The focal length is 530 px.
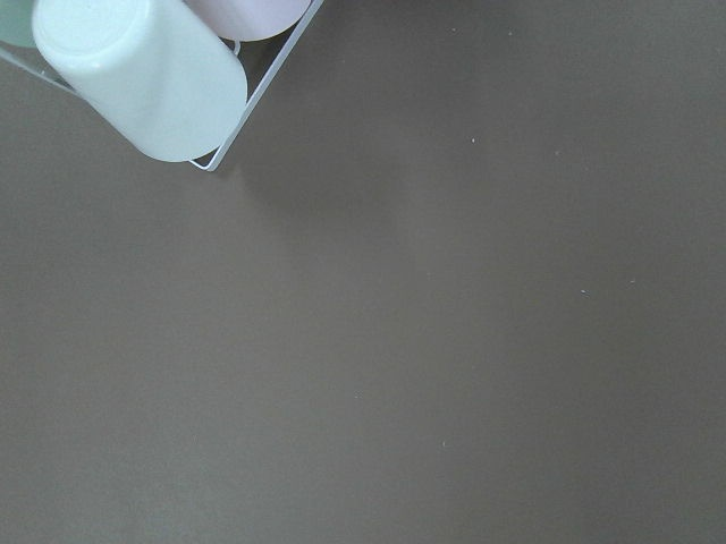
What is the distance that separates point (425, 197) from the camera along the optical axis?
1.232 ft

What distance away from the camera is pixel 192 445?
390 millimetres

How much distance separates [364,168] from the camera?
37.5 centimetres

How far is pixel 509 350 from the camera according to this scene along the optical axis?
383 mm

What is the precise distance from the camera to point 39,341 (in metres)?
0.385

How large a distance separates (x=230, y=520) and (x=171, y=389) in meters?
0.108

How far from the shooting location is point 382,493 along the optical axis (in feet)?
1.282

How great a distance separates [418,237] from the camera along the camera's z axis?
378 mm

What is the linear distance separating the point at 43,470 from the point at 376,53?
0.390 m

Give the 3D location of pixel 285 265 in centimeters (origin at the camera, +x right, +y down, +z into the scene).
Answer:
(-5.6, -0.7, 38.0)

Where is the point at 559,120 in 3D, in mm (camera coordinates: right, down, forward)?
(138, -109, 371)

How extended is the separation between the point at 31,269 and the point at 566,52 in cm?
41.1

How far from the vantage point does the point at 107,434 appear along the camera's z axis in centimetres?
38.9

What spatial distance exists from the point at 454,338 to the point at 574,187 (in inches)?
5.39

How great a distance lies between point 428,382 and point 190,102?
246 millimetres

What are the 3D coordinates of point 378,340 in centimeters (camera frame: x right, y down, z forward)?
(1.1, 4.8, 38.3)

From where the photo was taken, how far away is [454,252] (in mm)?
378

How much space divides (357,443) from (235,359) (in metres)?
0.109
